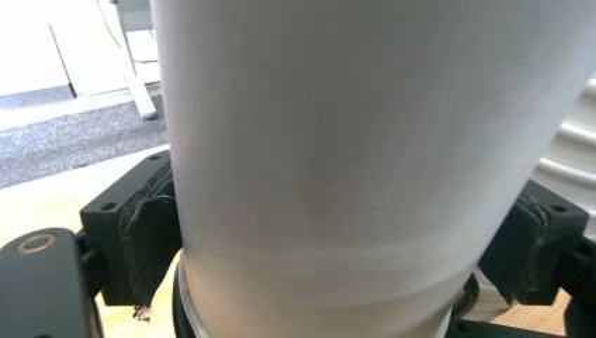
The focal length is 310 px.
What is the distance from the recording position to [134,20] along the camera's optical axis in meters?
1.437

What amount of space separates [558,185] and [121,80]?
72.05 inches

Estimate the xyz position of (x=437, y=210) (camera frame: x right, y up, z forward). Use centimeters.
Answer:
(2.4, -0.7, 5.1)

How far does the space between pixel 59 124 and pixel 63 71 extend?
1.100 feet

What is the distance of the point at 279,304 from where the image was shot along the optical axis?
62 millimetres

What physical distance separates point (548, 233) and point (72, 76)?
1.965 meters

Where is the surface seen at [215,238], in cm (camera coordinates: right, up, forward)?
(-1.6, -1.4, 6.1)

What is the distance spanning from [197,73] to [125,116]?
5.144ft

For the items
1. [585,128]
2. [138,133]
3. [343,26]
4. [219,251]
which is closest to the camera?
[343,26]

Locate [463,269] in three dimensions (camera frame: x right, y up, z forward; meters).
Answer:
(0.036, -0.022, 0.065)

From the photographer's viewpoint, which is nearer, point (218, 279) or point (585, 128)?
point (218, 279)

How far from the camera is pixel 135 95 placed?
1455 millimetres

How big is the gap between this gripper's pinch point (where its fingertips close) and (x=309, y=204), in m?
0.063

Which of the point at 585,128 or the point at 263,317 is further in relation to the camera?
the point at 585,128

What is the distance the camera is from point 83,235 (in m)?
0.068

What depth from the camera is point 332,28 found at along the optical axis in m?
0.037

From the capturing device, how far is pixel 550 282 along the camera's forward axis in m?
0.073

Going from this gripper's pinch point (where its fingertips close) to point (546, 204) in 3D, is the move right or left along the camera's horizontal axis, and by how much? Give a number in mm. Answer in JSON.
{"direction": "right", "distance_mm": 48}

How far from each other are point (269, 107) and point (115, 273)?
0.185 feet

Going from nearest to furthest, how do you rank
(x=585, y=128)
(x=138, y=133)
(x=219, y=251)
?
(x=219, y=251), (x=585, y=128), (x=138, y=133)

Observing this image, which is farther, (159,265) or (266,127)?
(159,265)

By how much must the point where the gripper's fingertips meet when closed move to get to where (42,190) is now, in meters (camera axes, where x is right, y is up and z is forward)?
(-0.251, -0.015, 0.174)

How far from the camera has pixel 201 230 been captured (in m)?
0.063

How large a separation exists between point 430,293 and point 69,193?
331 mm

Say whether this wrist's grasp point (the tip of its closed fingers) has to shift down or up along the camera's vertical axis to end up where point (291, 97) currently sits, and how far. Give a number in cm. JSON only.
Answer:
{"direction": "up", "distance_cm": 1.6}

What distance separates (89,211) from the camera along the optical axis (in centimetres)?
6.5

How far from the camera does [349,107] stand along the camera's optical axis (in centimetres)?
4.2
